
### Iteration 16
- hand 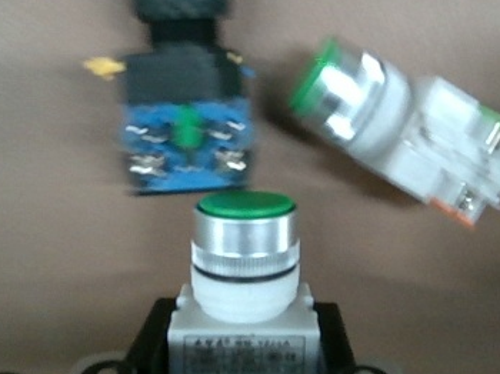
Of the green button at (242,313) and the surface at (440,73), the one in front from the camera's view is the green button at (242,313).
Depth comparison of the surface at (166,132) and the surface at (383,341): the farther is the surface at (383,341).
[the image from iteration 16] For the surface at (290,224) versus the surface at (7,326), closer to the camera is the surface at (290,224).
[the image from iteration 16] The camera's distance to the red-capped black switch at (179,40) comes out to 14.1 centimetres.

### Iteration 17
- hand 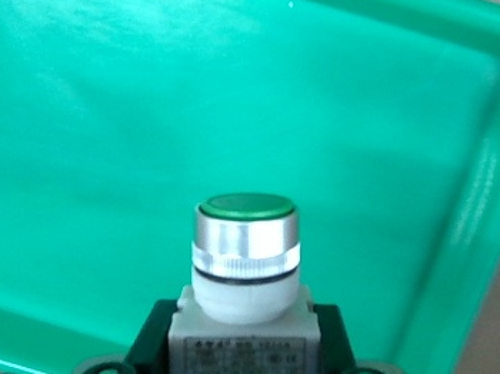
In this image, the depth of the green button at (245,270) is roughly 13.4 centimetres.
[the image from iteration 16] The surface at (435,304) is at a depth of 19.1 centimetres.
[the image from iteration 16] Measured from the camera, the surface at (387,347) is 19.3 centimetres away.

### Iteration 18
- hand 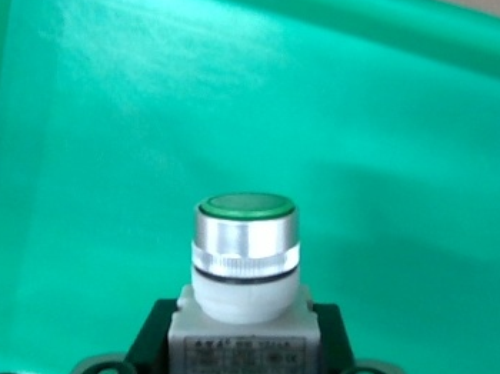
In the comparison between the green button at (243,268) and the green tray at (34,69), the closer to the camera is the green button.
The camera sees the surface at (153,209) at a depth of 25.1 centimetres.
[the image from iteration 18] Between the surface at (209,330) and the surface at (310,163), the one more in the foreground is the surface at (209,330).

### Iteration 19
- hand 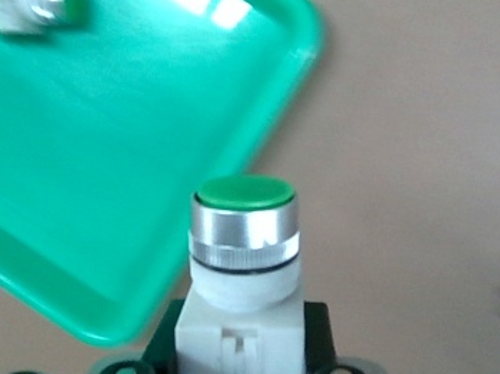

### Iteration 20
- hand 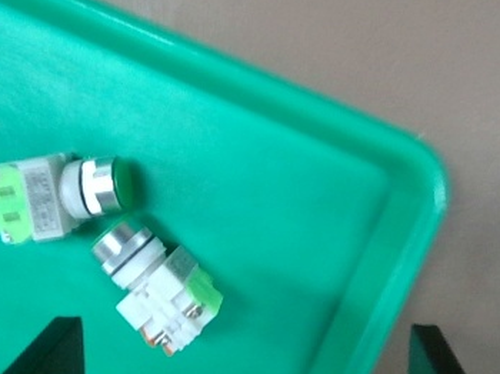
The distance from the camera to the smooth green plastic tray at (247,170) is 27.8 centimetres.

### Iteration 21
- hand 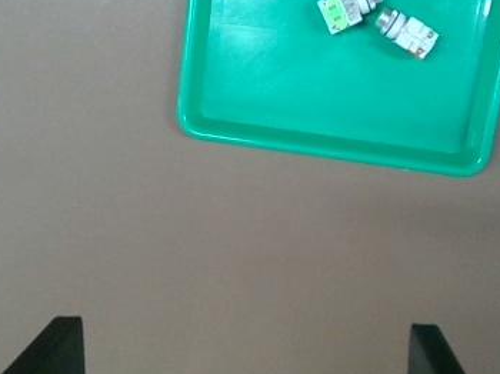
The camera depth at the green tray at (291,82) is 60.0 centimetres.
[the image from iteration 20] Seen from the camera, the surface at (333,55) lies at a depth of 26.7 centimetres.
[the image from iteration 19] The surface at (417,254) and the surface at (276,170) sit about 10.1 centimetres from each other.
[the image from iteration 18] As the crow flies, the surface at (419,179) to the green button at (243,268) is 11.8 centimetres.
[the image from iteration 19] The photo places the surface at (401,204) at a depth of 33.4 centimetres.
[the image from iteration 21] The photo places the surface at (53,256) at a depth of 68.7 centimetres.
